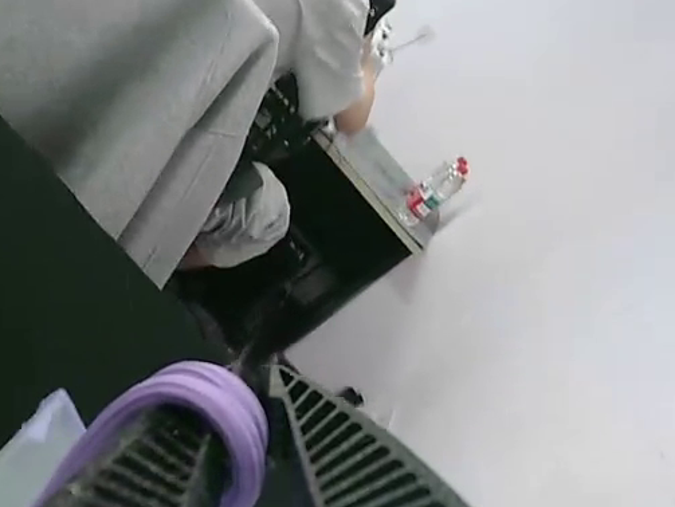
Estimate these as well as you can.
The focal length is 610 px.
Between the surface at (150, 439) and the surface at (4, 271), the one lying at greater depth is the surface at (4, 271).
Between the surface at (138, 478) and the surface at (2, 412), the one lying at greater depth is the surface at (2, 412).
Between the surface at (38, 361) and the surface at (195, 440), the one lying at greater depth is the surface at (38, 361).
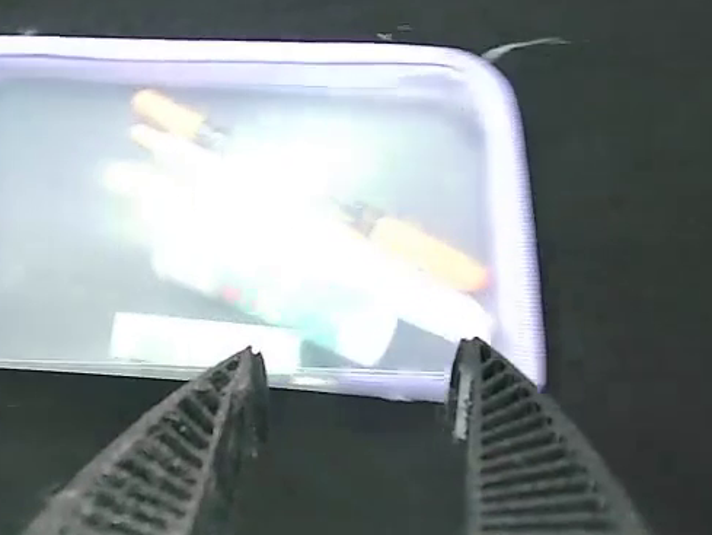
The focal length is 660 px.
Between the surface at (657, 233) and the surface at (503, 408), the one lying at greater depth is the surface at (657, 233).
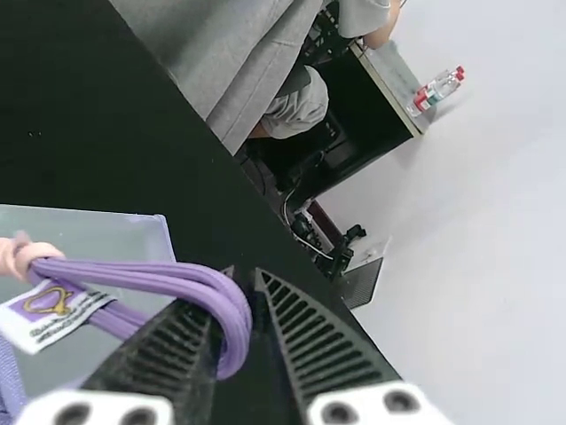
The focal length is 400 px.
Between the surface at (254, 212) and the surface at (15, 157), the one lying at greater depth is the surface at (254, 212).
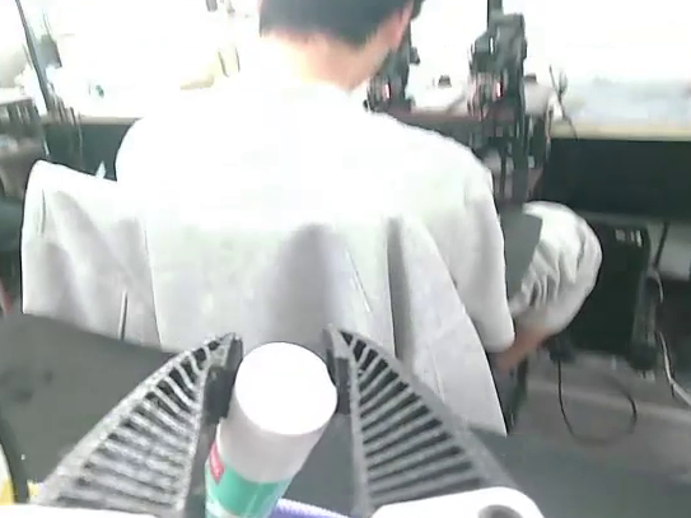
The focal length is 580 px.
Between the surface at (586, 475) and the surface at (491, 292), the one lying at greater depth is the surface at (491, 292).
